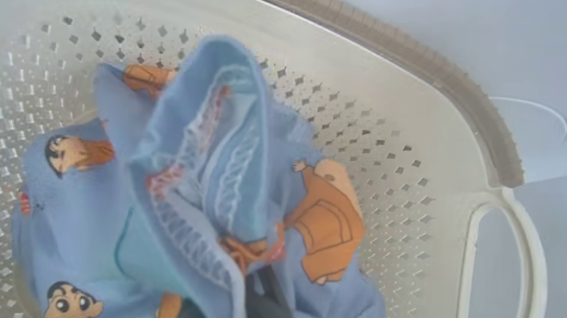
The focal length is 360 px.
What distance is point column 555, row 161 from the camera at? Roughly 31.0cm.
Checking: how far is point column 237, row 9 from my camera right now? Roughly 18.1cm.
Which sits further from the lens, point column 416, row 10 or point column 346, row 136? Point column 346, row 136.
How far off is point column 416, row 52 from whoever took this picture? Roughly 18.7cm.
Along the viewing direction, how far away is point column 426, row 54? Roughly 18.8cm.
